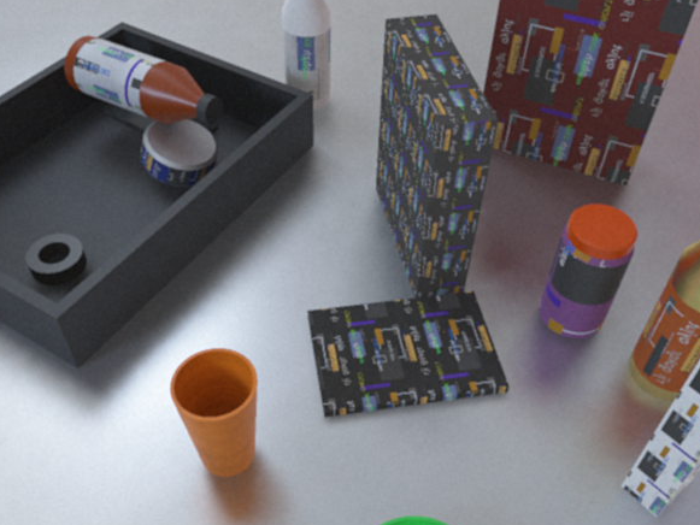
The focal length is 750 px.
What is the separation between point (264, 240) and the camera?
81.8 cm

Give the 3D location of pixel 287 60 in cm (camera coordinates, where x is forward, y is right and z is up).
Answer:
(94.3, -7.9, 25.4)

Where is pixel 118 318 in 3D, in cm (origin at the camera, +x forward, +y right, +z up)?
(72.2, -22.4, -5.4)

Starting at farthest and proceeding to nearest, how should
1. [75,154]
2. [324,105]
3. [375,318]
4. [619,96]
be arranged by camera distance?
[324,105] > [75,154] > [619,96] > [375,318]

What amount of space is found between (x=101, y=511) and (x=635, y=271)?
0.57 m

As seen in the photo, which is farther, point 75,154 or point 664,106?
point 664,106

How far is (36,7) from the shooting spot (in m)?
1.15

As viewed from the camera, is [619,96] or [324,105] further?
[324,105]

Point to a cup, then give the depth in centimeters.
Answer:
(217, 395), 62.1 centimeters

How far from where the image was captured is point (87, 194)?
85.9 centimetres

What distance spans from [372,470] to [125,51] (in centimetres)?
54.5

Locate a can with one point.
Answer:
(178, 152)

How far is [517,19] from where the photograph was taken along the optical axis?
0.81 metres

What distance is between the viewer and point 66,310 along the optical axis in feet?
2.13

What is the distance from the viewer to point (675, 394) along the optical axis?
677 millimetres

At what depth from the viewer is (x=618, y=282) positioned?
2.222 ft

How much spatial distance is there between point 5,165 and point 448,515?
0.65 meters

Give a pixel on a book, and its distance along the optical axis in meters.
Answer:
(404, 353), 0.706 meters

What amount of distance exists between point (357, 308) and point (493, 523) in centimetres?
24.2

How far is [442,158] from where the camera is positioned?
0.63 m
